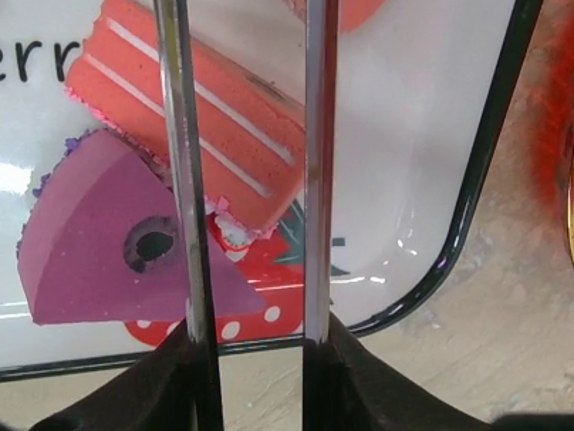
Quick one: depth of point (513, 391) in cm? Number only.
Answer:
31.3
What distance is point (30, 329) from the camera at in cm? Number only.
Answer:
18.9
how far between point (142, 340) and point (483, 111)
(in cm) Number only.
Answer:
14.4
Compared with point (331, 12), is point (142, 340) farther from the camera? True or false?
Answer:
true
